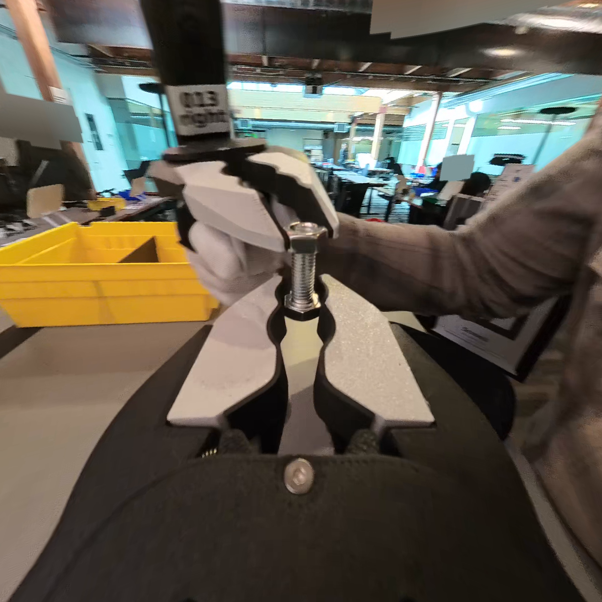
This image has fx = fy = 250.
Comparing how far the bolt at pixel 303,270 and the yellow bin at pixel 97,283 are from the camera, the nearer is the bolt.
The nut at pixel 301,308 lies at a distance from the yellow bin at pixel 97,283 of about 0.35 meters.
Seen from the camera, the point at 304,27 lies at a depth of 3.05 meters.
Between the point at 2,159 and the point at 148,412, the nearer to the camera turns out to be the point at 148,412.
In camera coordinates, the point at 256,4 has a depth of 2.61 meters.
The camera sees the nut at pixel 301,308 at a depth of 0.11 meters.
